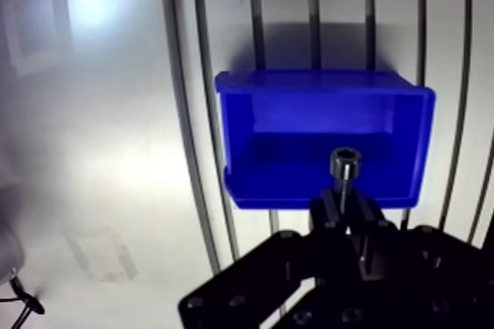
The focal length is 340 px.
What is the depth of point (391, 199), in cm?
27.0
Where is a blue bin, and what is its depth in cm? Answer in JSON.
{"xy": [418, 131], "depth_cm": 24.8}
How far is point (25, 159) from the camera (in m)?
0.33
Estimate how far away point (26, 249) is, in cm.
40.1
